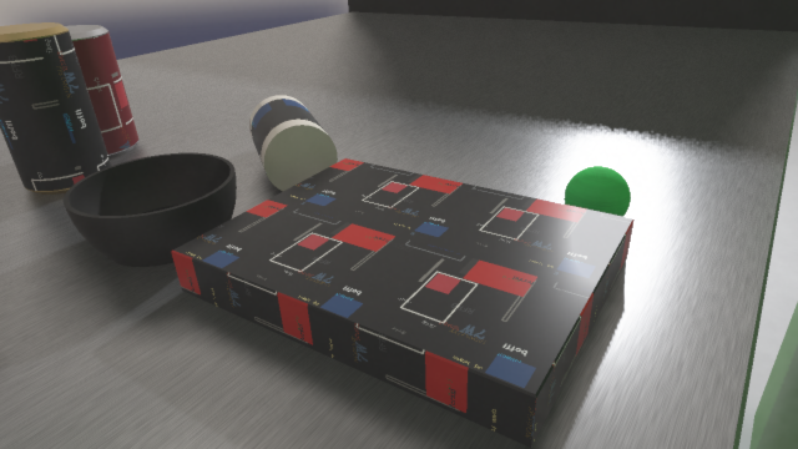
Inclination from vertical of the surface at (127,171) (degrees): 5 degrees
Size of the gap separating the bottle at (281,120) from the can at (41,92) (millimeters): 120mm
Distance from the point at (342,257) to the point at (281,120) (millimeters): 167mm
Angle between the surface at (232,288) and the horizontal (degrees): 90 degrees
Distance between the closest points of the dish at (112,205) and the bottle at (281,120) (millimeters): 26mm
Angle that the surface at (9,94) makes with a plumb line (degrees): 0 degrees
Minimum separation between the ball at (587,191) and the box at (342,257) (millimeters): 12mm
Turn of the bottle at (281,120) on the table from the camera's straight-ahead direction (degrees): 19 degrees
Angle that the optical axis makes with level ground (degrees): 28 degrees
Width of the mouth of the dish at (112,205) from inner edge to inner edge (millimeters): 96mm
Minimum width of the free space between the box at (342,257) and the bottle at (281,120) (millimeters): 9mm
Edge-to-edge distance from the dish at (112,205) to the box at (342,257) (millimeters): 15mm
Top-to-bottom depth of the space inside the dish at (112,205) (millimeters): 35mm
